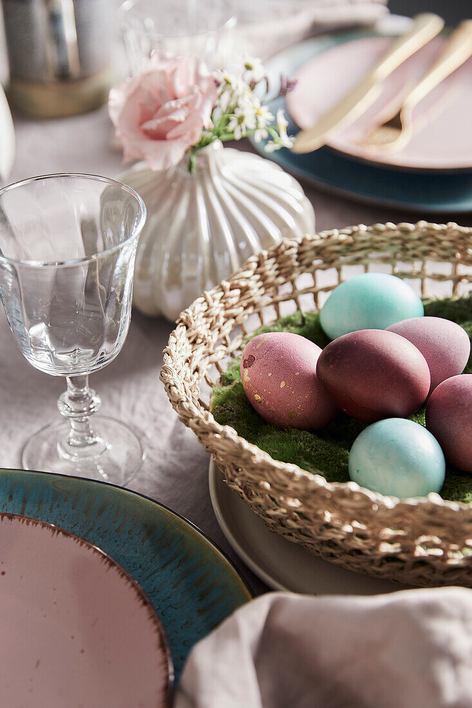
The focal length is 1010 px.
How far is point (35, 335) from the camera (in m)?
0.560
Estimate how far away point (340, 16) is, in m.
1.008
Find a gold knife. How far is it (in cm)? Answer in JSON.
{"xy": [368, 85], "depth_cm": 83.6}
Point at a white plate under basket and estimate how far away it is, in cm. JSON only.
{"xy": [283, 552], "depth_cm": 52.4}
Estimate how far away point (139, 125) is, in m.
0.630
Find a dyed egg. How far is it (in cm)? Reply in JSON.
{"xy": [374, 374], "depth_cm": 53.2}
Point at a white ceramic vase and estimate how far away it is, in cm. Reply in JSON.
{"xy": [209, 223], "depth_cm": 66.8}
